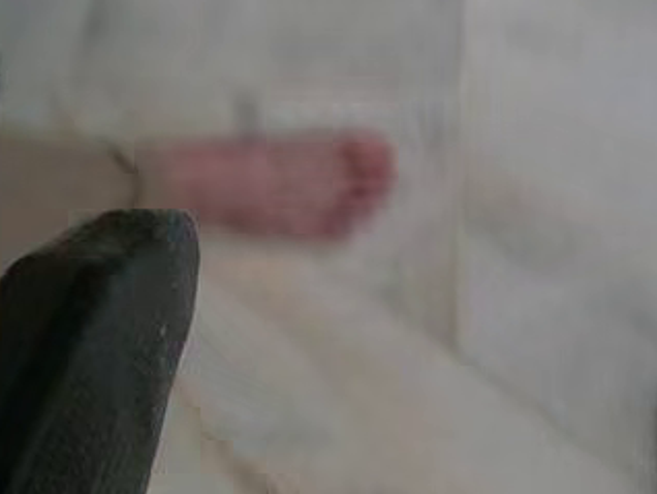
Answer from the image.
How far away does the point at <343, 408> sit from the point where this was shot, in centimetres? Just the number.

69.8

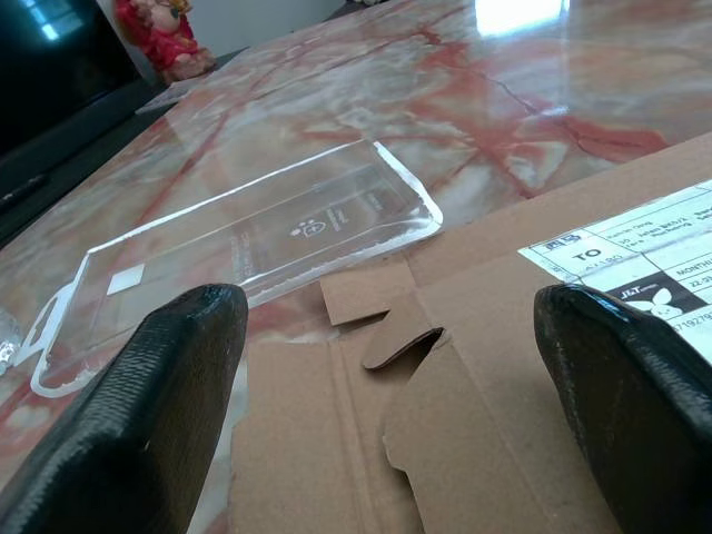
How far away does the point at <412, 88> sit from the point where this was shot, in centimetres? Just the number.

36.7

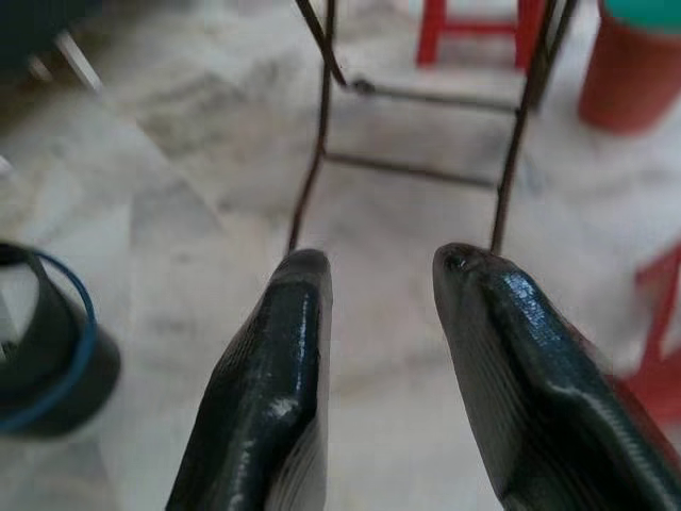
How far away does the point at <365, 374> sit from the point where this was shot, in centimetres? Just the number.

79.2

